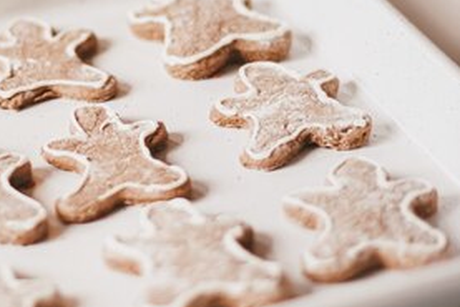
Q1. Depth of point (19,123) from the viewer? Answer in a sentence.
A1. By my estimate, point (19,123) is 33.5 inches from the camera.

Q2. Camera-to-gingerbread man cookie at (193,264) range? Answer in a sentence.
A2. The z-distance from the camera to the gingerbread man cookie at (193,264) is 28.7 inches.

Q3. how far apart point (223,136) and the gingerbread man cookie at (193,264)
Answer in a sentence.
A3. Taking depth into account, point (223,136) and the gingerbread man cookie at (193,264) are 4.5 inches apart.

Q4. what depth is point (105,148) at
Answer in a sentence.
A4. Measured from the camera, point (105,148) is 31.9 inches away.

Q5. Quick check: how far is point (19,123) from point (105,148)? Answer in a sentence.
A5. The distance from point (19,123) to point (105,148) is 2.1 inches.

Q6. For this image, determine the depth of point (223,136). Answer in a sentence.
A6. In camera coordinates, point (223,136) has a depth of 32.9 inches.

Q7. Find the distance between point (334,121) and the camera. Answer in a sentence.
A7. Point (334,121) is at a depth of 32.3 inches.

